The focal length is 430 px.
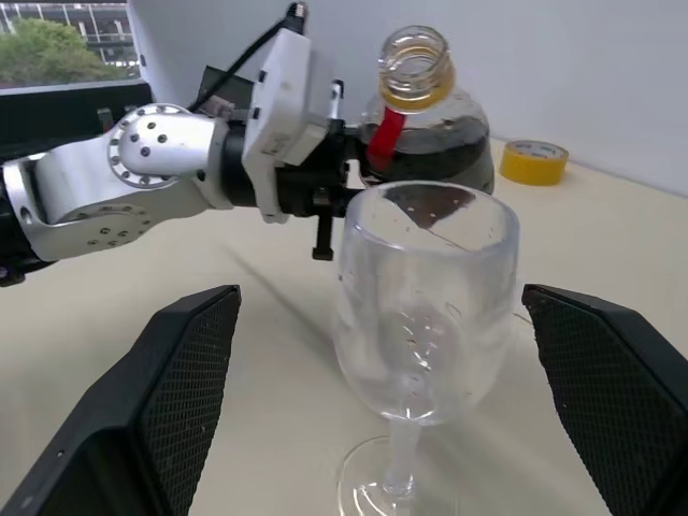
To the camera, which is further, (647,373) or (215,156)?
(215,156)

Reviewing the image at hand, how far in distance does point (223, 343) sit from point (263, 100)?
0.144 metres

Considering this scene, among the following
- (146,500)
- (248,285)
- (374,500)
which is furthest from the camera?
(248,285)

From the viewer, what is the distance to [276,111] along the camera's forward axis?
187 mm

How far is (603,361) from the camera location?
0.074 metres

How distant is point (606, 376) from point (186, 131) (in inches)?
9.57

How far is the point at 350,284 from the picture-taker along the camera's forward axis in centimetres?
16.2

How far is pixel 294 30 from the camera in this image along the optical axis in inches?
7.86

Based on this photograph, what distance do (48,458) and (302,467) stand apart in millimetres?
216

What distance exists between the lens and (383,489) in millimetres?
236

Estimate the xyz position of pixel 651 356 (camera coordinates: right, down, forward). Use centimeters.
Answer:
(4.9, 1.5, 6.6)

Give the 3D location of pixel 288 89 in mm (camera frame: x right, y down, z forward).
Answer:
(-22, -75, 185)

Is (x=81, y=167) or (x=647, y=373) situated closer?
(x=647, y=373)

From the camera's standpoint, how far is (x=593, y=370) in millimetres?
76

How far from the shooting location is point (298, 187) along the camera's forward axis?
24.7 centimetres

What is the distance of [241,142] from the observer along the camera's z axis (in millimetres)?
250

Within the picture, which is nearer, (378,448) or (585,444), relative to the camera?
(585,444)

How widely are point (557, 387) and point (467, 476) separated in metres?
0.182

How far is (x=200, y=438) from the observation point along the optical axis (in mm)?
76

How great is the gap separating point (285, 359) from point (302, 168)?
148mm

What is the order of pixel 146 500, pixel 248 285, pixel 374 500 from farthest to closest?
pixel 248 285 → pixel 374 500 → pixel 146 500

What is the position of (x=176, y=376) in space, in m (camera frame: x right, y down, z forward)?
(-0.026, 0.018, 0.068)
